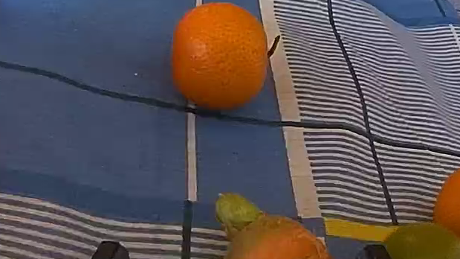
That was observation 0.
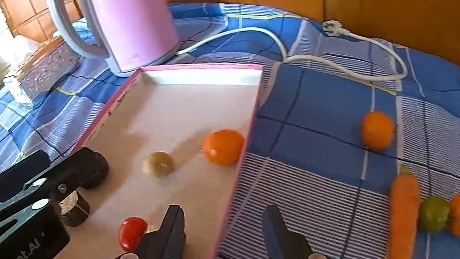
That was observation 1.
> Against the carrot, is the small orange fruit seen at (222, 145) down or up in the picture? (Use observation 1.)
Up
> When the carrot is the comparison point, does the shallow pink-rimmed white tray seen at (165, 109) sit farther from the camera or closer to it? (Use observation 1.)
Farther
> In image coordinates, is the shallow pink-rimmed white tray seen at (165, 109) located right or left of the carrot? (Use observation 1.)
Left
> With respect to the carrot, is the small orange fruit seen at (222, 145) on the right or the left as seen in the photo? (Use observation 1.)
Left
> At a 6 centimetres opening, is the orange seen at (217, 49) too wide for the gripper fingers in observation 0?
Nope
